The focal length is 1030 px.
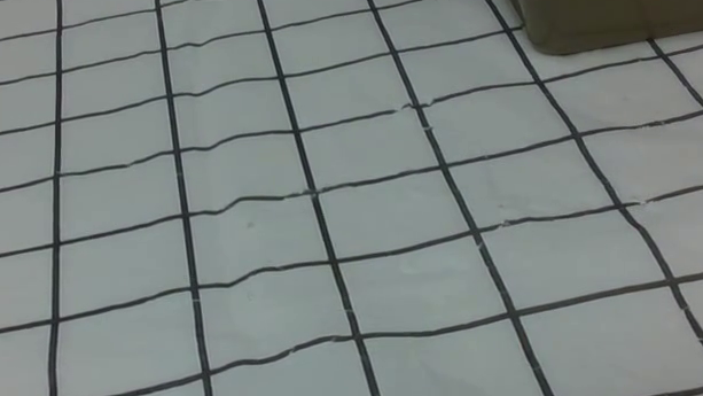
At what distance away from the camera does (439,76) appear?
0.430 meters

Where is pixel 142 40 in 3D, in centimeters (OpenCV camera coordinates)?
(-9.6, -7.3, 47.7)

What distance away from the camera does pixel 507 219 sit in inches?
14.06

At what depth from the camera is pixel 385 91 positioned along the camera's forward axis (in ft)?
1.397

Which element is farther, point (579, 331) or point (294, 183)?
point (294, 183)

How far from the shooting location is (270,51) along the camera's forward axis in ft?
1.505

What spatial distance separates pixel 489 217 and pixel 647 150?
0.213 ft

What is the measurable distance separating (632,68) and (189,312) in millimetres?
203

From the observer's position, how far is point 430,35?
1.497 ft

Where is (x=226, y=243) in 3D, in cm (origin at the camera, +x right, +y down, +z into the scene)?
(-4.4, 1.6, 36.1)

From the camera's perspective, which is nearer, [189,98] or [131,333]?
[131,333]

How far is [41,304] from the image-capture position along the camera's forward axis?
0.344 m

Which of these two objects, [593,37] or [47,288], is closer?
[47,288]

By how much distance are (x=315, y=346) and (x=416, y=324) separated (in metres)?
0.032

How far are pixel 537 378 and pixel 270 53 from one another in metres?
0.213

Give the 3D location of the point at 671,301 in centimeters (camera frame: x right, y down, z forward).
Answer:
(9.6, 3.2, 32.2)

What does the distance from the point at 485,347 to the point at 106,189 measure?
16.3cm

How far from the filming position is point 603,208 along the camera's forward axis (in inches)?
14.06

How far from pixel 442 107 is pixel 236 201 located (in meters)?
0.092

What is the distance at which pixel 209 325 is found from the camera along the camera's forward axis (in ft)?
1.081

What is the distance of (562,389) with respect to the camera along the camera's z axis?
0.976 ft

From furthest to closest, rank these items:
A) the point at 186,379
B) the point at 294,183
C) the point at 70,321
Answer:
the point at 294,183 > the point at 70,321 > the point at 186,379

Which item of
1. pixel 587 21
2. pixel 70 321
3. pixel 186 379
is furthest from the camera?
pixel 587 21
